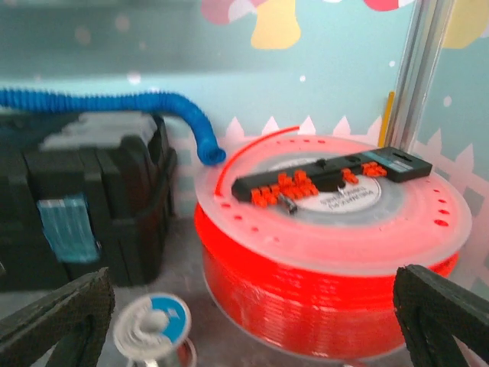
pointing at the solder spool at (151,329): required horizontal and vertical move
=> I'd say 82 mm left and 156 mm down.
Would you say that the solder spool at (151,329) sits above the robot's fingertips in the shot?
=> No.
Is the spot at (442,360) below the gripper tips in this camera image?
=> Yes.
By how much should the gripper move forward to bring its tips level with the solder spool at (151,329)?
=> Close to 99 mm.
